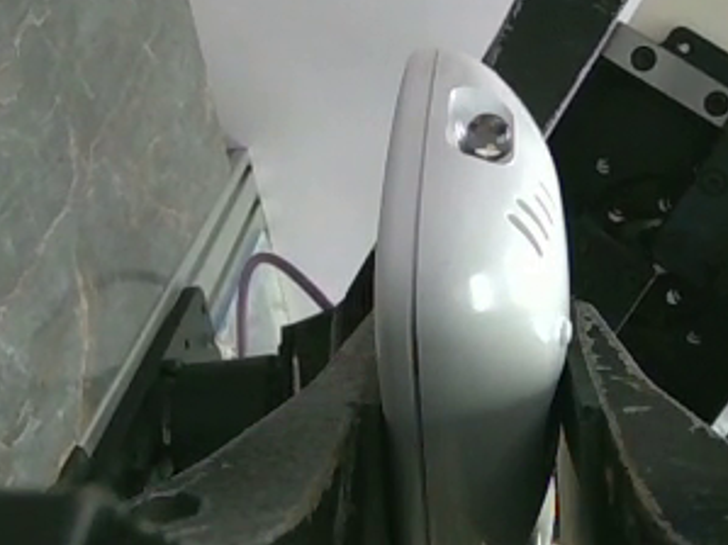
Question: is point column 383, row 27 behind the remote control at column 471, row 244 depth-wise
Answer: yes

Question: is point column 424, row 1 behind point column 682, row 1 depth-wise
Answer: yes

Question: is point column 69, row 293 behind point column 120, row 47 depth-wise
Answer: no

Question: is point column 634, row 35 behind point column 122, row 239 depth-wise
Answer: no

